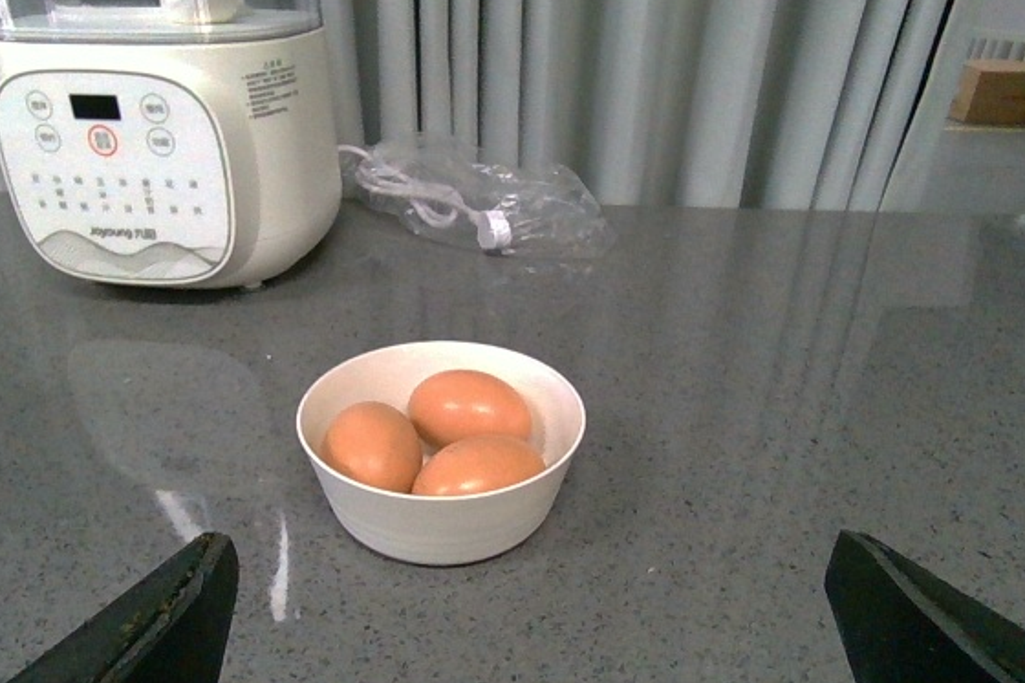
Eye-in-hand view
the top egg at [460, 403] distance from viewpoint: 32.5 centimetres
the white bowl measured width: 10.9 centimetres
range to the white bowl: 26.9 centimetres
